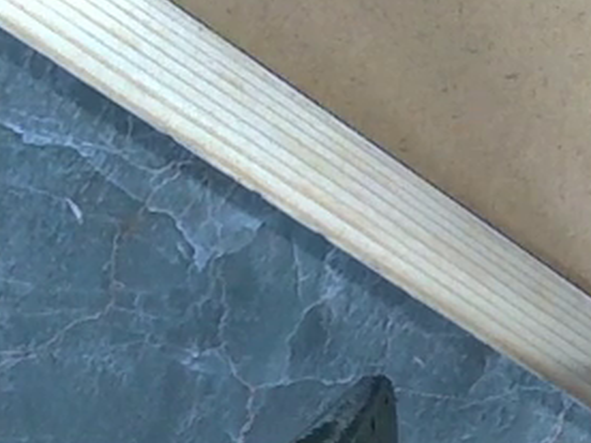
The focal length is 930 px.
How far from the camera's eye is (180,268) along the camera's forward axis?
6.24 inches

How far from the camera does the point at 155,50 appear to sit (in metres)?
0.14

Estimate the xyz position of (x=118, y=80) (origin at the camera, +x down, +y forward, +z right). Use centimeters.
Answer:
(-1.9, 13.4, -2.2)

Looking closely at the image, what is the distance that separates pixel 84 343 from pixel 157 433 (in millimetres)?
19

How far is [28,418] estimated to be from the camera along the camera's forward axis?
0.16 metres

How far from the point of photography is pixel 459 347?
0.16 m

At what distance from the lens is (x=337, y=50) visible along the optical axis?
0.464 ft

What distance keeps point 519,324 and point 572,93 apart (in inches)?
1.48

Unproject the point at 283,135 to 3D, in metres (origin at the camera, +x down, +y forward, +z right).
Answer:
(-0.012, 0.137, -0.001)

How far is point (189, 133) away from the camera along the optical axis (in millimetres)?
135

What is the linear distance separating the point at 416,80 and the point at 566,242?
1.40 inches

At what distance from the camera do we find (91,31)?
13.4cm

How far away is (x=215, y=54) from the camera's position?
137 mm

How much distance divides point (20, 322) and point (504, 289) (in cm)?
7.7

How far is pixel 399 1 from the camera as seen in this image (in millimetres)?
140

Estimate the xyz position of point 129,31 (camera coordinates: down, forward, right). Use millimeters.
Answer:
(-25, 135, -21)
